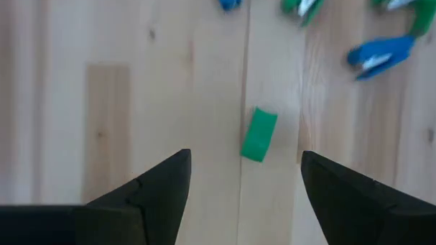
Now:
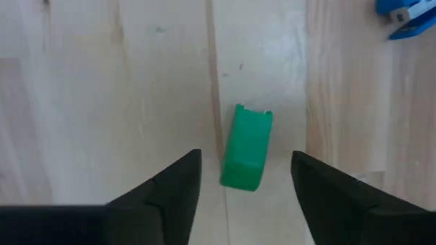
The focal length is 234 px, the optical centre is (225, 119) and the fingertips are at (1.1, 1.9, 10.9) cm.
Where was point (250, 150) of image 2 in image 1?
[260, 135]
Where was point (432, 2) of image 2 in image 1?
[376, 62]
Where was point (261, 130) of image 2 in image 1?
[269, 124]
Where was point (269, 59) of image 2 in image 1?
[279, 83]
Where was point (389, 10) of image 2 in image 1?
[354, 63]
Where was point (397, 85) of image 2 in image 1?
[361, 107]
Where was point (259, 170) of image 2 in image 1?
[265, 149]
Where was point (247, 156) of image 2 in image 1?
[258, 140]
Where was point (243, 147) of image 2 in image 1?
[257, 131]
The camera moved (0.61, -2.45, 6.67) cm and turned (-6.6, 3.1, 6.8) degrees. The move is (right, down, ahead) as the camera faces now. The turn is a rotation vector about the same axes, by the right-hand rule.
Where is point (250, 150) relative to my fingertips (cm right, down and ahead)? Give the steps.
Same point in image 1: (260, 135)
Lens distortion: small
Without the rotation = (260, 135) rotated by (6.6, -3.1, -6.8) degrees = (247, 105)
Shift in y = 105 − 150 = -45 px
Pixels from centre = 105 − 119 = -14 px
Depth = (focal length × move down − pixels from centre × move ahead) / shift = (234 × (-2.45) − (-14) × 6.67) / (-45) = (-573.3 − (-93.38)) / (-45) = -479.92 / (-45) = 10.7 cm
Right of the camera = (x − centre x) × depth / focal length = (250 − 225) × 10.7 / 234 = 1.1 cm
Down from the camera = (y − centre y) × depth / focal length = (150 − 119) × 10.7 / 234 = 1.4 cm
From the fingertips = (right, down, depth) − fingertips = (1.1, 1.4, 10.7) − (1.1, 1.9, 10.9) = (0.0, -0.5, -0.2) cm
Between the fingers? yes
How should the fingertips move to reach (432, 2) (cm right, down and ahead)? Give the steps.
Same point in image 1: (376, 62)
Lens distortion: small
Without the rotation = (376, 62) rotated by (6.6, -3.1, -6.8) degrees = (355, 18)
Shift in x = 355 − 432 = -77 px
Pixels from centre = 355 − 225 = 130 px
Depth = (focal length × move right − pixels from centre × move ahead) / shift = (234 × 0.61 − 130 × 6.67) / (-77) = (142.74 − 867.1) / (-77) = -724.36 / (-77) = 9.4 cm
Right of the camera = (x − centre x) × depth / focal length = (432 − 225) × 9.4 / 234 = 8.3 cm
Down from the camera = (y − centre y) × depth / focal length = (2 − 119) × 9.4 / 234 = -4.7 cm
From the fingertips = (right, down, depth) − fingertips = (8.3, -4.7, 9.4) − (1.1, 1.9, 10.9) = (7.2, -6.6, -1.5) cm
Between the fingers? no
